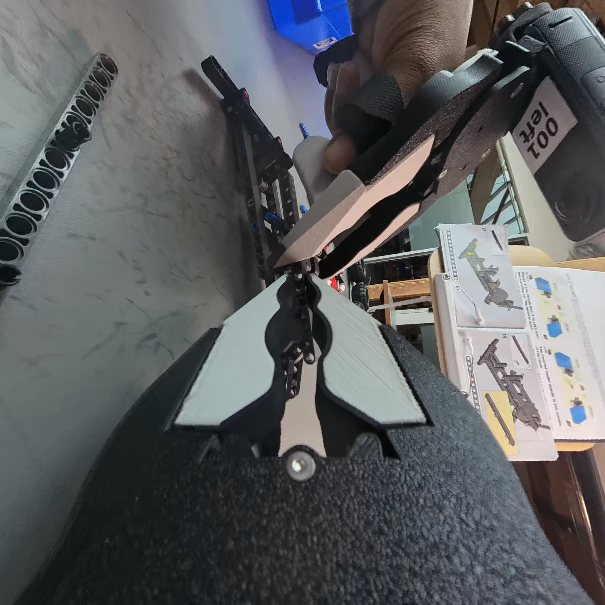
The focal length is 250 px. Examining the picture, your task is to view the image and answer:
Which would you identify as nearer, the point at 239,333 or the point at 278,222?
the point at 239,333

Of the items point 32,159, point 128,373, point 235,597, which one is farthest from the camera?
point 128,373

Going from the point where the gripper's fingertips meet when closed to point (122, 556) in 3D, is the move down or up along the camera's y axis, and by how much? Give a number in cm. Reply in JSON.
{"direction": "down", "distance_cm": 5.5}

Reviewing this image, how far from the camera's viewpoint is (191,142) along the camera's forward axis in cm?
14.0

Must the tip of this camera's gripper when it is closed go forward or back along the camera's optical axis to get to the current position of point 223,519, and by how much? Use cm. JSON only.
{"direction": "back", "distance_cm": 10.8}

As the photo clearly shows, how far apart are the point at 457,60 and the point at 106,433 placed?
9.09 inches

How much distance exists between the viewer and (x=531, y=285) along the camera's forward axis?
1.471 ft

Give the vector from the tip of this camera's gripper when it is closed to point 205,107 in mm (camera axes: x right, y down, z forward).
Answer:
(-59, -103, 1)

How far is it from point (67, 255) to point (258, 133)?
0.151 metres

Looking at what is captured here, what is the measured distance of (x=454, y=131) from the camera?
125mm

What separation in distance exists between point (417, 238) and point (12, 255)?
15.155 ft

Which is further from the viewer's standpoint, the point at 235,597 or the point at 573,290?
the point at 573,290

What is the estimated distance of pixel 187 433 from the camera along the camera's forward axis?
62mm

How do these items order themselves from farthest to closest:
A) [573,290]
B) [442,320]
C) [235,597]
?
[573,290] > [442,320] > [235,597]

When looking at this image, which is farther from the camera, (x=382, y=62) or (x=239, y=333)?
(x=382, y=62)

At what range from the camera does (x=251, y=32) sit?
0.218 m

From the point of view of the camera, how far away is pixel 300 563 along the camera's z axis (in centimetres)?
4.0

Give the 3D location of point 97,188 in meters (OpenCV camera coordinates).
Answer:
(-0.075, -0.042, 0.094)

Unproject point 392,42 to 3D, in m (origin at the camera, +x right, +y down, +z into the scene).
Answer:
(0.045, -0.130, 0.127)

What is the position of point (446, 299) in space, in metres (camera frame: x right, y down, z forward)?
(0.238, -0.005, 0.421)

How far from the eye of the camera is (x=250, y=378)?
75 mm

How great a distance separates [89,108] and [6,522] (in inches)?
4.94

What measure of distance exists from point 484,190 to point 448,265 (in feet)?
16.186

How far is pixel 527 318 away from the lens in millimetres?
431

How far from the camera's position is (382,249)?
15.421 ft

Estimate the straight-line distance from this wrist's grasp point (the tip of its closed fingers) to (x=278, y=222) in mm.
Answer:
40

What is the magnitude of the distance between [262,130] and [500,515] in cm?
22.0
